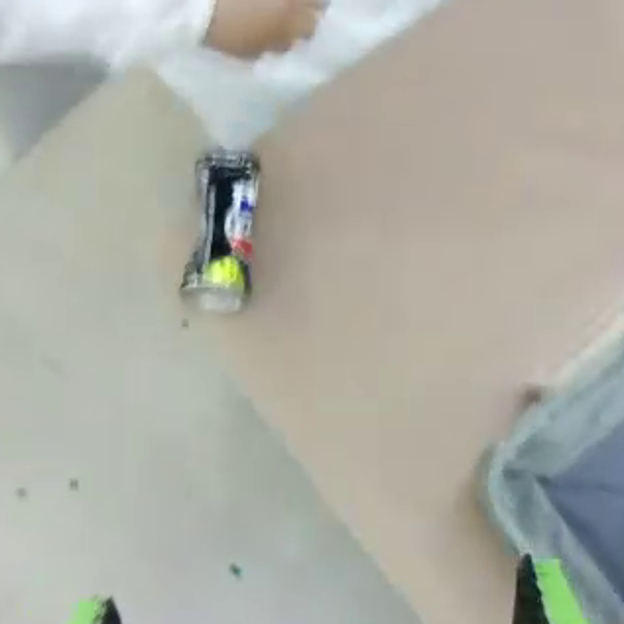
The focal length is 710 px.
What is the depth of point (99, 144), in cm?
170.2
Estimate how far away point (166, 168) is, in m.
1.632
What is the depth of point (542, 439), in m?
0.433
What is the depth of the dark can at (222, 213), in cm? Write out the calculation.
Physical span ≈ 11.9 cm
Endpoints: (213, 309), (229, 150)
Apparent span = √((229 - 213)² + (309 - 150)²) = 160 px
Distance = focal length · physical span / apparent span = 710 · 11.9 / 160 = 52.8 cm
